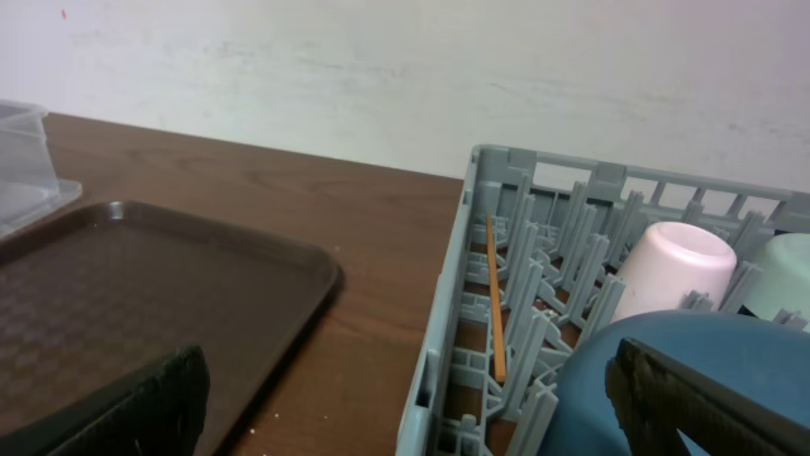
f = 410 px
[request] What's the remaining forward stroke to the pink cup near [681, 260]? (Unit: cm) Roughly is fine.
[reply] 17
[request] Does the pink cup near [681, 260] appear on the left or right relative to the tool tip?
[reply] right
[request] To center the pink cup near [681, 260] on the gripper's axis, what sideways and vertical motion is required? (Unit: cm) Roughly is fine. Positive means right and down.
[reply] 19, 6
